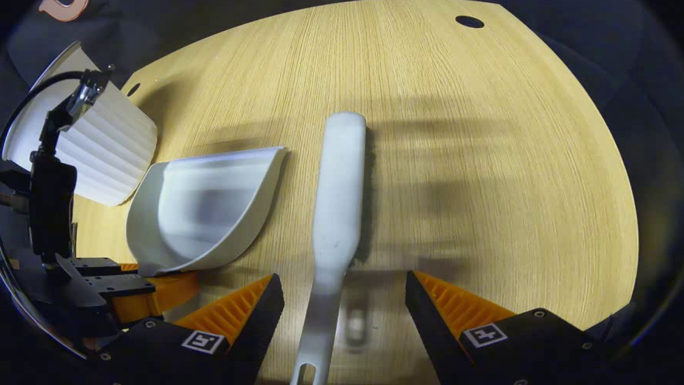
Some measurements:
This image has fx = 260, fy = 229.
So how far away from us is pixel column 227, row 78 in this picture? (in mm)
approx. 311 millimetres
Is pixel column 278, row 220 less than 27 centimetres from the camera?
yes
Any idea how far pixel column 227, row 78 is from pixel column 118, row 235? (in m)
approx. 0.304 metres
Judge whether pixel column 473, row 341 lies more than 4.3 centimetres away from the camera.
yes
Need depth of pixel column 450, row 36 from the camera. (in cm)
approx. 27.0 centimetres
